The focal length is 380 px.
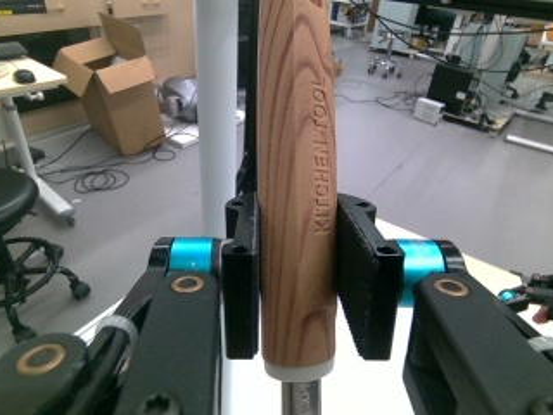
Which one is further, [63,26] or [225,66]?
[63,26]

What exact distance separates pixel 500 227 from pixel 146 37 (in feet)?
8.11

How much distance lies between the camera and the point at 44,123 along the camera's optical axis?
2316mm

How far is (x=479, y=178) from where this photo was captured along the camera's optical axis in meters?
2.35

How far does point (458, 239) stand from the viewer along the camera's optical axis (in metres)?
1.80

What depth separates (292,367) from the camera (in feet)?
0.28

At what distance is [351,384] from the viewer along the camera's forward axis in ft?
1.47

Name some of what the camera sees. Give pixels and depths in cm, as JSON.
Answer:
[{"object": "wooden handle", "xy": [296, 173], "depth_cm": 8.3}]

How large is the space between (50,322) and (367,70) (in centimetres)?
411.7

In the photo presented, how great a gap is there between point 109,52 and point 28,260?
4.719ft

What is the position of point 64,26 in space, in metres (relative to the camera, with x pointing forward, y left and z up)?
(2.145, 1.248, 1.065)

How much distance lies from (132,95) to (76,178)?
53.1cm

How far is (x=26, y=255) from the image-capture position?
127.2cm

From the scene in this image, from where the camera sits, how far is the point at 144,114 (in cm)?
210.0

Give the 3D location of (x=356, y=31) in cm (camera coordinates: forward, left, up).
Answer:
(532.6, -112.9, 247.7)

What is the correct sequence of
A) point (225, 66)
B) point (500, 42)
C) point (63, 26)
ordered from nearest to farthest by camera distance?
point (225, 66)
point (63, 26)
point (500, 42)

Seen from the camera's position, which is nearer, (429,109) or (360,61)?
(429,109)

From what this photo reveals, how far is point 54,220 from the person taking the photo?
5.353 feet
